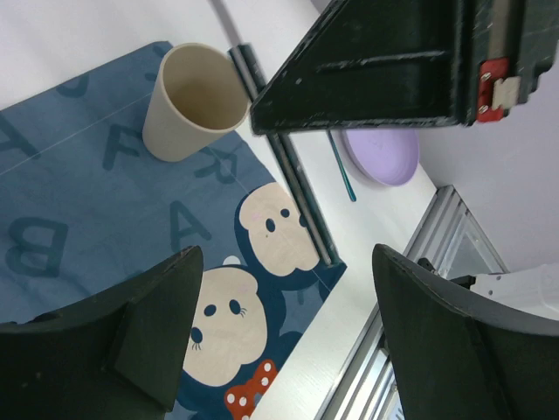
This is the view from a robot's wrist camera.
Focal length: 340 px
If a marble started at the cup and rolled straight toward the left edge of the photo, would it cross the photo's centre line? No.
Suppose a robot must pull the cup, not push it, so it lines up with the image centre. Which side of the cup should the gripper hold, right or left? Right.
